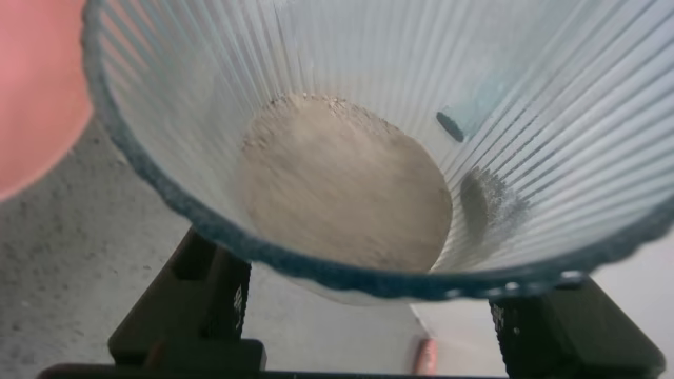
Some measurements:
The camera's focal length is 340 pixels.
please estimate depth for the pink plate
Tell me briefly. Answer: Close to 5.9 inches.
